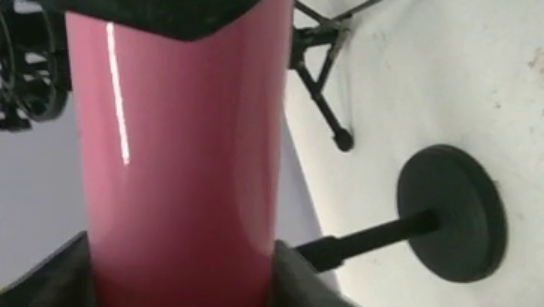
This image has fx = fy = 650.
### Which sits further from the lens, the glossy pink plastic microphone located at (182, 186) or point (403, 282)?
point (403, 282)

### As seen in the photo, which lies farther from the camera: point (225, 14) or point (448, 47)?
point (448, 47)

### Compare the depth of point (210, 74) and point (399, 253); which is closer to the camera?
point (210, 74)

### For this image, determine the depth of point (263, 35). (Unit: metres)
0.092

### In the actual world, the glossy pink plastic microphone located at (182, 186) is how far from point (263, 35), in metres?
0.025

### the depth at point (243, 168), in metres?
0.100

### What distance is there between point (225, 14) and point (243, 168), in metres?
0.034

